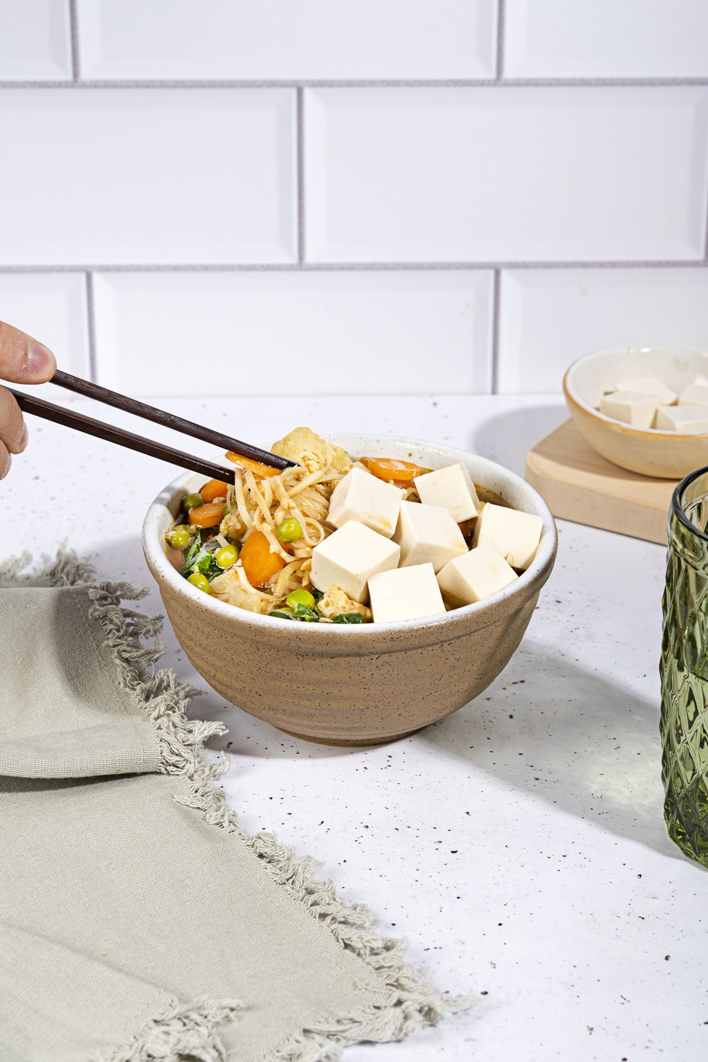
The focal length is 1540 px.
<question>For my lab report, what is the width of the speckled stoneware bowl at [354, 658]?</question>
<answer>I'd put it at 0.124 m.</answer>
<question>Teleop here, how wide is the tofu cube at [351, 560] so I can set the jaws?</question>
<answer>The tofu cube at [351, 560]: about 0.028 m.</answer>
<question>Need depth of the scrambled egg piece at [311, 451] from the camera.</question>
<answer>0.624 m.</answer>
